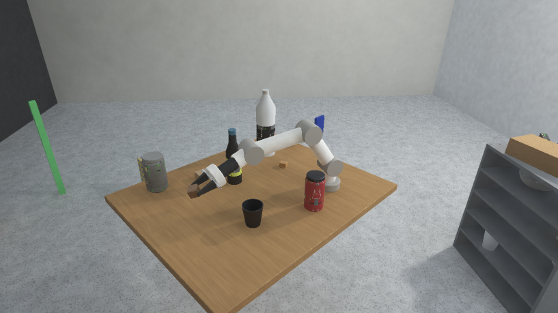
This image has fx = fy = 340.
So is the cup located at (253,216) further from the camera than 0.5 m, would you say?
A) No B) Yes

B

Tell me how far into the scene the jar located at (154,172) sits, measured from the camera.
A) 0.38 m B) 0.57 m C) 0.85 m D) 1.26 m

D

Depth of the bottle located at (266,118) from the viewer?
A) 1.50 m B) 2.18 m

A

Range to the spot at (315,273)?
A) 1.90 m B) 4.67 m C) 7.32 m D) 2.98 m

A

Depth estimate for the spot at (73,300), please.
A) 1.11 m B) 1.71 m

B

Order the spot at (145,260) and the spot at (320,185) by distance to the camera: which is closest?
A) the spot at (320,185) B) the spot at (145,260)

A

Is the spot at (134,301) nearer the camera than the spot at (238,172) is?
A) Yes B) No

B

Range to the spot at (552,229)?
A) 1.62 m B) 0.96 m

A

